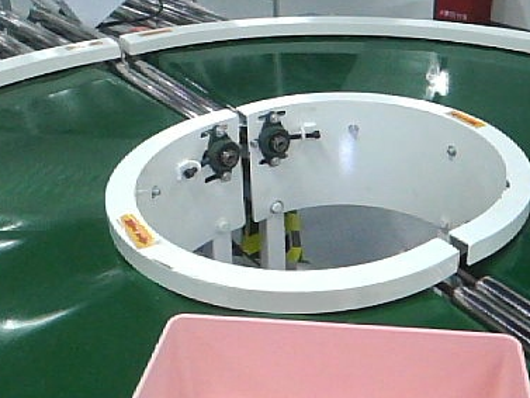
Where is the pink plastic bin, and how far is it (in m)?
(217, 397), 0.679 m
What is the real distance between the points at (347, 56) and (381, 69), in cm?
24.3
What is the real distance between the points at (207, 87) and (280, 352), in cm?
92.7
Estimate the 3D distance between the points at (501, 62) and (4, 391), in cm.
131.4
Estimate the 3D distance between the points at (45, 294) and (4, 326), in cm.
6.7
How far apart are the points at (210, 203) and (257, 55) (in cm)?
60.0
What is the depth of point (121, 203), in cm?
95.5
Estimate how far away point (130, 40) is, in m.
1.654
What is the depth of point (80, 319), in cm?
80.2
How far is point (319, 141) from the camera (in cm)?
133.4
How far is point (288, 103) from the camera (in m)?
1.294
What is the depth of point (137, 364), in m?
0.742
